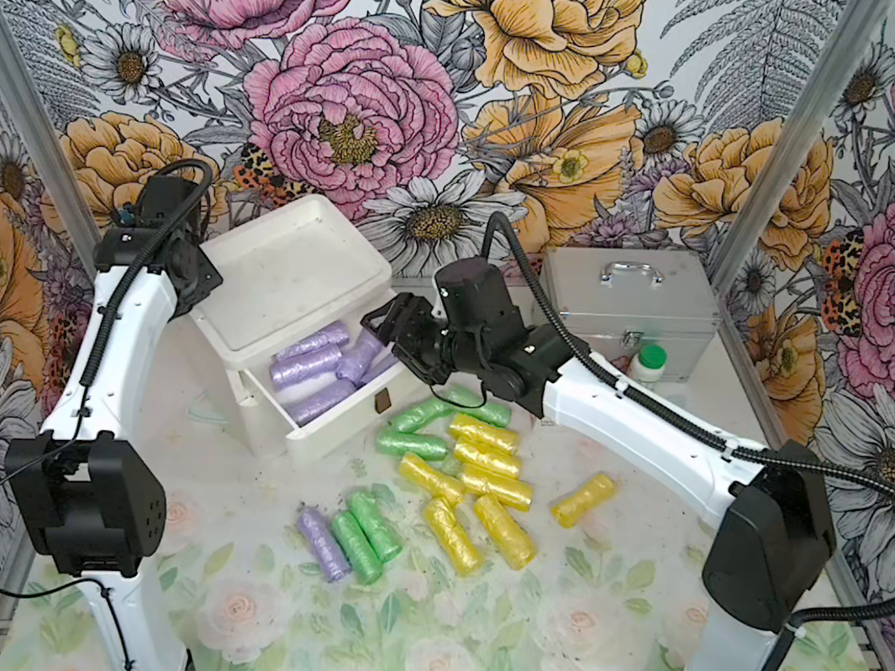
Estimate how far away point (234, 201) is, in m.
1.136
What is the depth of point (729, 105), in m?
1.002
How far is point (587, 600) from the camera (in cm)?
86.3
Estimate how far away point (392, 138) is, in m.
1.039
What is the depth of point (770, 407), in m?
1.116
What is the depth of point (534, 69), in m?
0.956
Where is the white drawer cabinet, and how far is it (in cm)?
(269, 268), 93.3 cm
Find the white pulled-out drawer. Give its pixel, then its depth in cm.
(250, 380), 81.6 cm
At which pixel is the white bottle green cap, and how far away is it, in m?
(648, 365), 1.000 m
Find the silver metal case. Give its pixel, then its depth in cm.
(603, 294), 101.4 cm
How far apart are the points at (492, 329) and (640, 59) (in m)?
0.581
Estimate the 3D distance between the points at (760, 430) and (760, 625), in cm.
63.5
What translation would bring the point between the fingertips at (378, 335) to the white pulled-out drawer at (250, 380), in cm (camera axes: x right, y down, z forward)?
-16.3, 5.8, -1.1
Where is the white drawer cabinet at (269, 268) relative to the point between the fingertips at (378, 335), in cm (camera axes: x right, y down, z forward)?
-16.1, -9.9, 10.6
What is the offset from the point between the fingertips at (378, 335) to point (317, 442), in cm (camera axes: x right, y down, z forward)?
-7.3, 13.0, -5.3
